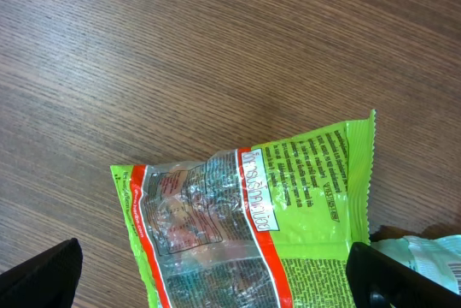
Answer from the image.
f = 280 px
The separation between the fingertips and the green snack packet near x=259, y=223 measures 5.8 cm.
Along the tool axis, the pale teal packet near x=447, y=265 sits beyond the tool tip by 5.8 cm.
The lateral and vertical move bringing the gripper in line with the pale teal packet near x=447, y=265 is 14.8 cm right and 6.6 cm down.
